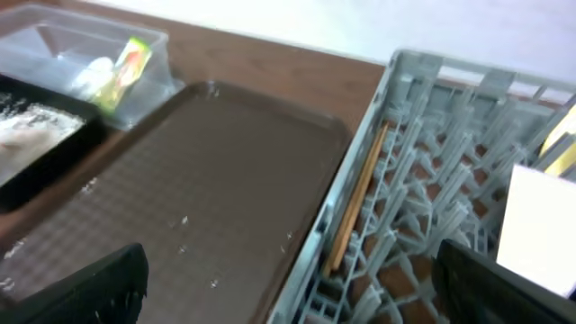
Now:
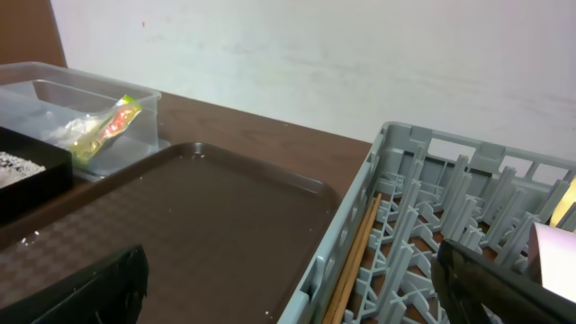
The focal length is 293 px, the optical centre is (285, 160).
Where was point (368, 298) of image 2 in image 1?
[370, 222]
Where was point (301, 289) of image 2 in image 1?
[316, 229]
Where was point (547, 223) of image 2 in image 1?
[539, 149]
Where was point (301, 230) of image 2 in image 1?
[314, 164]
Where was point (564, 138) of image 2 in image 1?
out of view
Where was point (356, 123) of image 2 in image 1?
[367, 45]
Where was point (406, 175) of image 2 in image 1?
[413, 104]
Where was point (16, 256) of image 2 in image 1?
[84, 202]
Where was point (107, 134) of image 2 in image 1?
[124, 82]
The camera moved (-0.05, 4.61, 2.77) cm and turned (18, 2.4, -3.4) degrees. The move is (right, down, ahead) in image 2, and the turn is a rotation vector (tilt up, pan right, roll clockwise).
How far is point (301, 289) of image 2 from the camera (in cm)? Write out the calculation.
In image 1: (316, 229)
Lens distortion: small
With the camera's turn undone = (316, 229) rotated by (-18, -2.4, 3.4) degrees = (299, 339)
Parallax in y = 339 − 289 = 50 px
Pixels from centre = 339 − 160 = 179 px
Depth = (focal length × move down − pixels from centre × move ahead) / parallax = (293 × 4.61 − 179 × 2.77) / 50 = (1350.73 − 495.83) / 50 = 854.9 / 50 = 17.1 cm
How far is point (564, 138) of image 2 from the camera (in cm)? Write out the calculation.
In image 1: out of view, so can't triangulate
Estimated depth ≈ 45.6 cm
